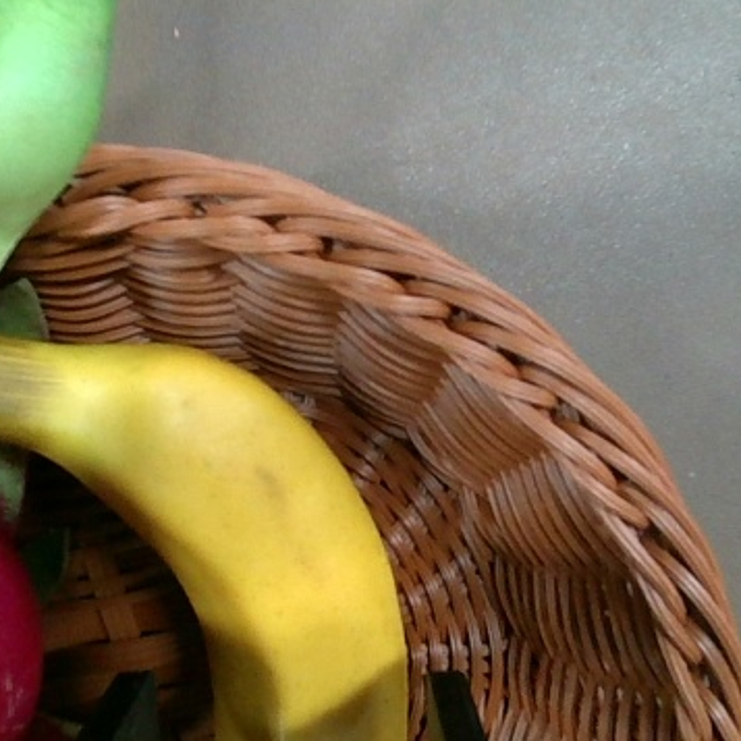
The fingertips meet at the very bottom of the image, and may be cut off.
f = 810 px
[INFO] approach-axis distance from the jaw tips to the wicker basket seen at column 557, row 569: 0.011m
